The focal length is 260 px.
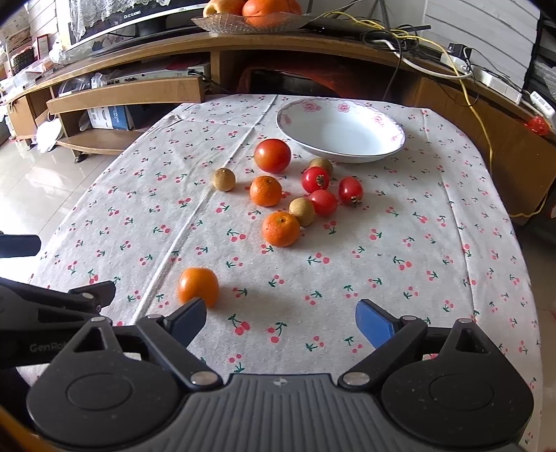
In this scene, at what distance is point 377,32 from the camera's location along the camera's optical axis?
1.350 feet

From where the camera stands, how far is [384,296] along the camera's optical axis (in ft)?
0.681

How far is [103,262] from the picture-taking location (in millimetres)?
220

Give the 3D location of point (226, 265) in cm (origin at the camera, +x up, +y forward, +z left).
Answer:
(-2.1, 22.7, 4.8)

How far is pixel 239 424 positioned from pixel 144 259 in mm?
222

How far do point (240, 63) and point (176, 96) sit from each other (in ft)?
0.542

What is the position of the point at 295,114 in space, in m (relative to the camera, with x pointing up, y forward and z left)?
(0.196, 0.366, -0.023)

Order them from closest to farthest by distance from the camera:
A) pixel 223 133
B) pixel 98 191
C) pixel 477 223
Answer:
1. pixel 477 223
2. pixel 98 191
3. pixel 223 133

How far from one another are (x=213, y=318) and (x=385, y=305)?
14.2 cm

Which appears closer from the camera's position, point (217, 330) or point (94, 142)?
point (217, 330)

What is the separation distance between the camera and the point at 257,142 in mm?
354

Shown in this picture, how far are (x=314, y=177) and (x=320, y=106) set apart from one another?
0.206m

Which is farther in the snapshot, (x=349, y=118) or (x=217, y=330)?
(x=349, y=118)

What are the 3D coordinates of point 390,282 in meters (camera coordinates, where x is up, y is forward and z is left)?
(-0.037, 0.215, -0.099)

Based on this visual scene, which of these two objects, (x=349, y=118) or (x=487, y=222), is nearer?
(x=487, y=222)

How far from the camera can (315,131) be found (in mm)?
362

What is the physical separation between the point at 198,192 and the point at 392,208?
222mm

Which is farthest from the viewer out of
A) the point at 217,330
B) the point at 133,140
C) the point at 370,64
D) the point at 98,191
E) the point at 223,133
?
the point at 133,140

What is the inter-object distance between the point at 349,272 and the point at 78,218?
0.322 meters

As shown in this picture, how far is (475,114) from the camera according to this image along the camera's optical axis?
0.340 m

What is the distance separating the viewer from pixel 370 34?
0.392m

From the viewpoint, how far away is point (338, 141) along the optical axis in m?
0.349

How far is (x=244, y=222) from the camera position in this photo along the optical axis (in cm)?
25.6
